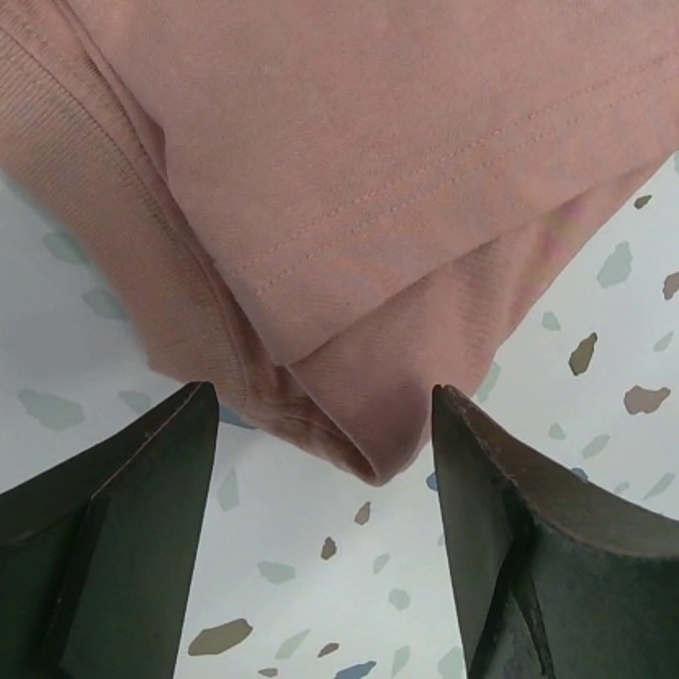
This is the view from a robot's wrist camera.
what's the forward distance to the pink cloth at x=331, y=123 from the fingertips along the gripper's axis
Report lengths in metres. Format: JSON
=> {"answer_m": 0.048}
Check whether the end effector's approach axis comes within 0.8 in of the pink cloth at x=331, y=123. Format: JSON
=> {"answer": false}
